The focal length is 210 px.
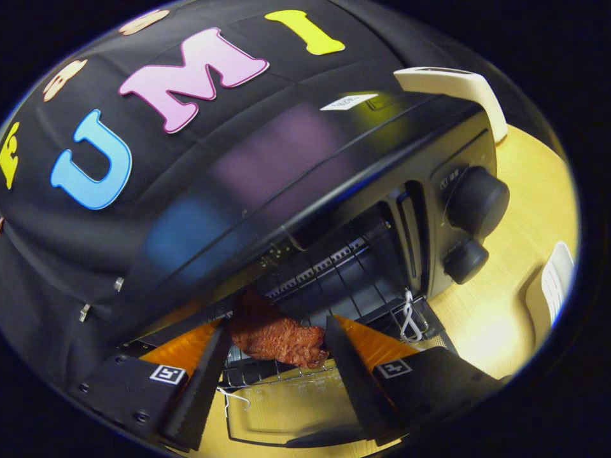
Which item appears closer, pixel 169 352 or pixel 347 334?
pixel 169 352

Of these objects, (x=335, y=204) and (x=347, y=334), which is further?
(x=347, y=334)

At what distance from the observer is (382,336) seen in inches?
4.13

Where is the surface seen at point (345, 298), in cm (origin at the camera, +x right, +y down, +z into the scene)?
(4.8, 8.9, 22.2)

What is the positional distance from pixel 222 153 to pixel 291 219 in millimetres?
532

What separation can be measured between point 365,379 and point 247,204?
109mm

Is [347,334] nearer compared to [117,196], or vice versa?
[347,334]

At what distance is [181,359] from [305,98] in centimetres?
64.1

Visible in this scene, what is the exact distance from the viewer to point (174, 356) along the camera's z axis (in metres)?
0.072

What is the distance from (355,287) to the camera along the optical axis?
22.4 cm

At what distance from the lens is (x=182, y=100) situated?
37.2 cm

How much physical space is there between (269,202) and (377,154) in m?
0.047

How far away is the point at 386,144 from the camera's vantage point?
6.8 cm

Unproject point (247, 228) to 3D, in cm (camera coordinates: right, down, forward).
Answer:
(-2.2, 0.0, 7.9)

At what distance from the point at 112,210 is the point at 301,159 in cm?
69.1

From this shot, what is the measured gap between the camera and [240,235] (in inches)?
3.09

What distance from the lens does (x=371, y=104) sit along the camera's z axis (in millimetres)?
101

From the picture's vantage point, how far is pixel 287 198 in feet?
0.254

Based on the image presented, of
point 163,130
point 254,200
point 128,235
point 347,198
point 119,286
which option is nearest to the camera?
point 347,198

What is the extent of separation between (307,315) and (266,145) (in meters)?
0.213

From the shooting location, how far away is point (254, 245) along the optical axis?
0.069m

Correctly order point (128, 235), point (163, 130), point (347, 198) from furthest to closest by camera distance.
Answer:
point (128, 235), point (163, 130), point (347, 198)

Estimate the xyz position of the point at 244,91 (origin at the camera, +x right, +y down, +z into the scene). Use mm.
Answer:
(-139, -421, 415)
